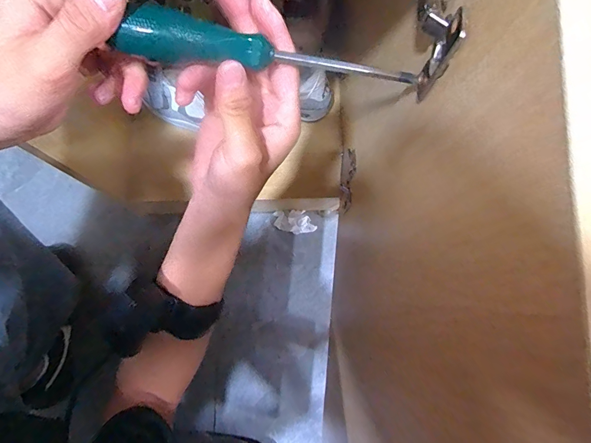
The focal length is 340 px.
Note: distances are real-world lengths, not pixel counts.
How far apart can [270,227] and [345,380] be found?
0.34m

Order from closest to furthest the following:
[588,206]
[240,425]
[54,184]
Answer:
[588,206]
[240,425]
[54,184]

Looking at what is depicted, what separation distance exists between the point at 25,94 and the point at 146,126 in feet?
1.54

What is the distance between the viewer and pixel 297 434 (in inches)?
23.89

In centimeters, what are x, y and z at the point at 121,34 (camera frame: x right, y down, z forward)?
(-9.9, -10.6, 19.5)

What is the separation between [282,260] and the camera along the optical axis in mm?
677

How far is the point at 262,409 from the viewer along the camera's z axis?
2.018 feet

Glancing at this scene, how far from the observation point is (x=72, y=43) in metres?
0.18

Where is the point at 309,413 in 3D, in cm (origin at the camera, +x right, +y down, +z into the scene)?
(2.5, 34.4, 61.4)

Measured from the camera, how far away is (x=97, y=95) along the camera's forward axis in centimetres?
23.2

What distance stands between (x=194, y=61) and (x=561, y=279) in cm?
21.6

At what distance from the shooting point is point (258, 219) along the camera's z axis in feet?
2.25

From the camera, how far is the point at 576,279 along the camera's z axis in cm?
9.7

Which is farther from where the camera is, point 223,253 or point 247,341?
point 247,341

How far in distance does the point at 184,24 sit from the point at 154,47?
2.3 centimetres

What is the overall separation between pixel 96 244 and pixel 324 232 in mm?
451

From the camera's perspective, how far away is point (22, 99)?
0.19 metres

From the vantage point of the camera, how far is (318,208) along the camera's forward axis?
2.266ft

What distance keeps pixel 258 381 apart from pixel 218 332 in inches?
4.57

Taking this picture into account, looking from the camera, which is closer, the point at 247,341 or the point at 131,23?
the point at 131,23

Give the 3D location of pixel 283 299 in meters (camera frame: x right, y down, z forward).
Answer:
(-0.022, 0.149, 0.656)

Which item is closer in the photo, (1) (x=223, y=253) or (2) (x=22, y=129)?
(2) (x=22, y=129)

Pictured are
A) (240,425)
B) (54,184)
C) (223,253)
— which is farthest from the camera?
(54,184)
